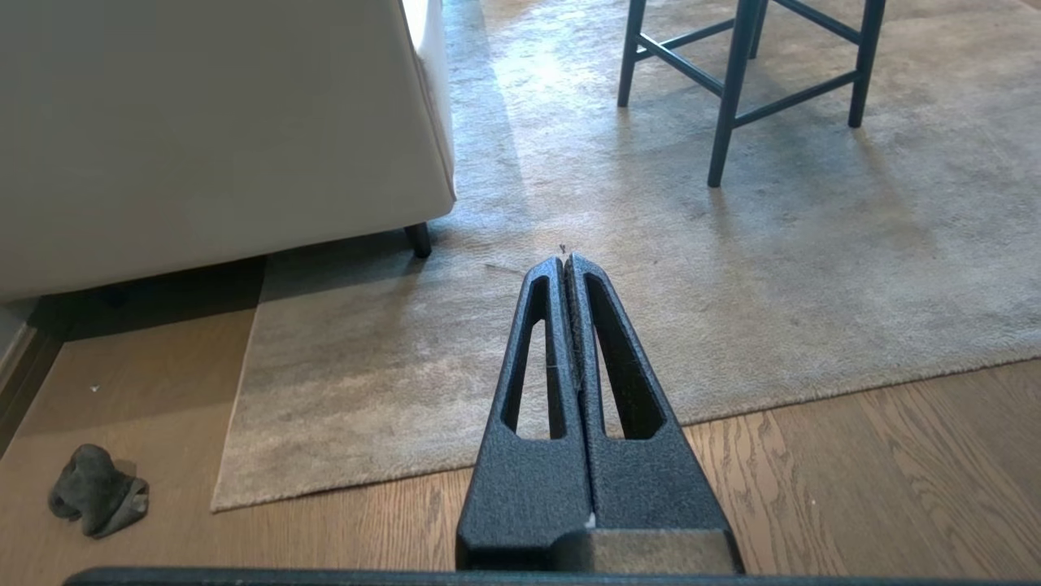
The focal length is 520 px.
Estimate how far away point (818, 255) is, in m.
0.94
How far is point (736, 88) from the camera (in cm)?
94.8
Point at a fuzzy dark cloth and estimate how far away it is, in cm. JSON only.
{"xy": [99, 495], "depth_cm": 77.1}
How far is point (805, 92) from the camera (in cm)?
103.3
